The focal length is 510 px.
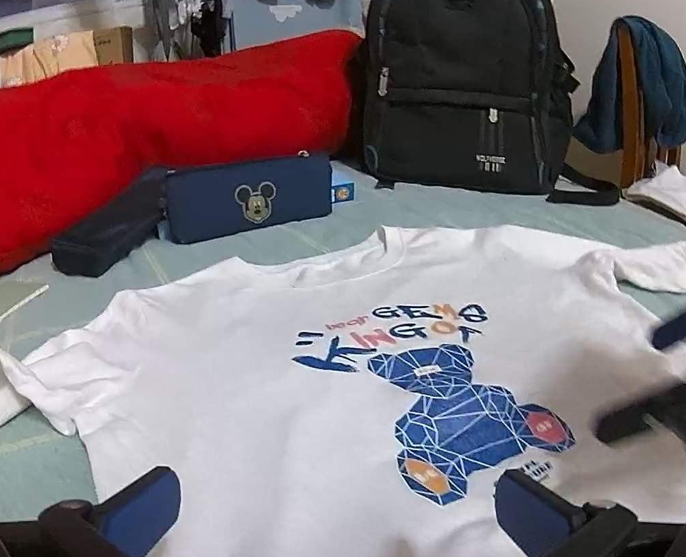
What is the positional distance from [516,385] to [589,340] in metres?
0.090

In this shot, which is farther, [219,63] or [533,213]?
[219,63]

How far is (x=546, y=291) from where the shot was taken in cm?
40.3

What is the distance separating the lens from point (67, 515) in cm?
8.0

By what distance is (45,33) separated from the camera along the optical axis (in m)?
1.844

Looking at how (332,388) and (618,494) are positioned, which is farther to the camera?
(332,388)

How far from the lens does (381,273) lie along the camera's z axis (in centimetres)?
43.6

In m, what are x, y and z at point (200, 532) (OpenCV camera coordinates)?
(-0.063, 0.109, 0.196)

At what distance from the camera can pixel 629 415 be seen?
18.7 centimetres

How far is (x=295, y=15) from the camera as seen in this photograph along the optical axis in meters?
1.778

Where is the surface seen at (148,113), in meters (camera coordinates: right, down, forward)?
(-0.262, -0.233, 0.636)

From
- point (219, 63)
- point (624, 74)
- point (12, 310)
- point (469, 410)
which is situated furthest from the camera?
point (624, 74)

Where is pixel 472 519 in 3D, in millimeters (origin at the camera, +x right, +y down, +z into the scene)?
(59, 107, 205)

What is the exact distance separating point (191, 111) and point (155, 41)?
1717mm

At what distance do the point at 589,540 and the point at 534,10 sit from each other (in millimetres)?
787

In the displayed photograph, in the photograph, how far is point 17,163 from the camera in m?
0.551

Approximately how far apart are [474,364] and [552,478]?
101 millimetres

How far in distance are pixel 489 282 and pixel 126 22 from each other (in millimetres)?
2323

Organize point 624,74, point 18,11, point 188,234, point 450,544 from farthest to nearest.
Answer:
point 18,11, point 624,74, point 188,234, point 450,544

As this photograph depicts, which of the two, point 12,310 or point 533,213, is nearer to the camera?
point 12,310

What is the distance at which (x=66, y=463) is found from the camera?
0.777 feet

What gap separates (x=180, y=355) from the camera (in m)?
0.326

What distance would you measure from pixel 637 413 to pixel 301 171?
479 mm
